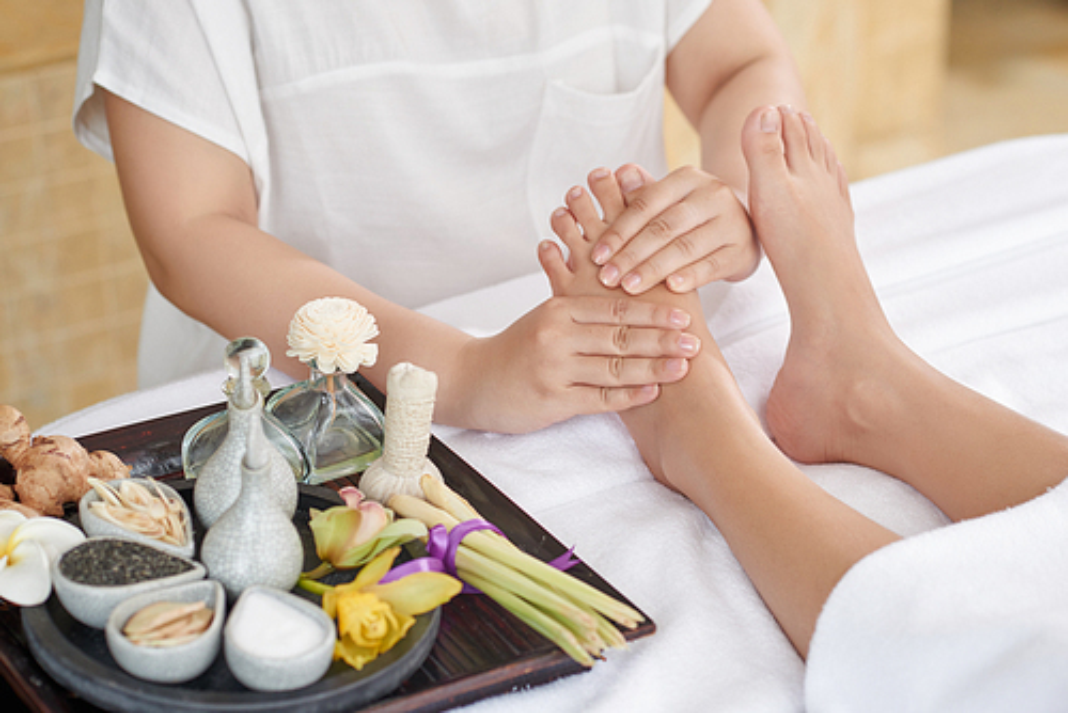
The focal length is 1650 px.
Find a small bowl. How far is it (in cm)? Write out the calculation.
Location: (110, 594)
Edge pixels: (58, 596), (206, 571)
Apparent size = sqrt((206 - 58)^2 + (596 - 571)^2) = 150 px
Actual size: about 8.5 cm
Depth = focal length * actual size / apparent size = 1650 * 8.5 / 150 = 93.5 cm
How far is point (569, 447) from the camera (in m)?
1.32
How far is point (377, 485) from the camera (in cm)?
112.0
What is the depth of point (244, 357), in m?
1.02
